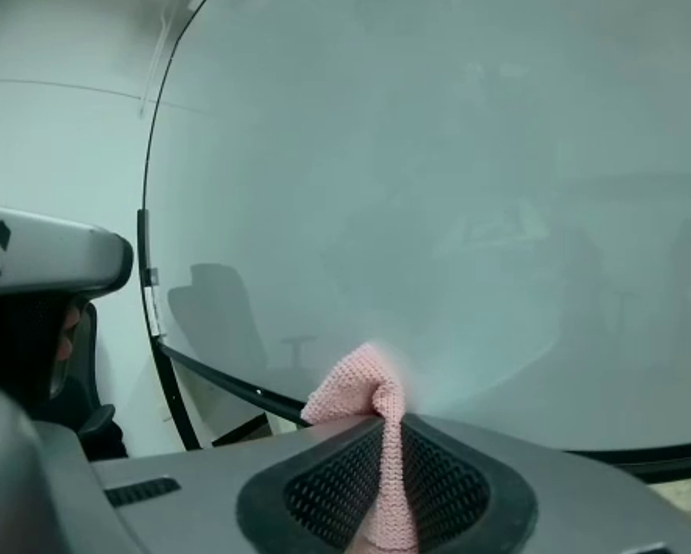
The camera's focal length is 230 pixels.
Operator: what is distance of the pink cloth at 392,507 to the camera
(Unit: millimetres) A rough figure will do. Tell me briefly.
Robot: Roughly 80 millimeters from the viewpoint.
Operator: Camera-to-pixel 367,400 range (millimetres)? A rough figure will do. Tell me briefly.
Robot: 108 millimeters or so.
Operator: Camera-to-pixel 329,409 range (millimetres)? A rough figure will do. Tell me briefly.
Robot: 112 millimeters from the camera.
Operator: Depth comparison between pixel 217,431 and pixel 258,417: which is farther? Tell me briefly.
Robot: The more distant is pixel 258,417.
Operator: Could you check which is nearer to the camera, pixel 228,439 or pixel 406,467? Tell me briefly.
Robot: Pixel 406,467 is closer to the camera.
Operator: Estimate depth: pixel 406,484. (Unit: millimetres) A rough figure will do. Tell me briefly.
Robot: The camera is 81 millimeters from pixel 406,484.
Operator: distance the pink cloth at 392,507 and pixel 367,400
(Unit: millimetres) A rough figure will do. Tell me briefly.
Robot: It comes to 56 millimeters.
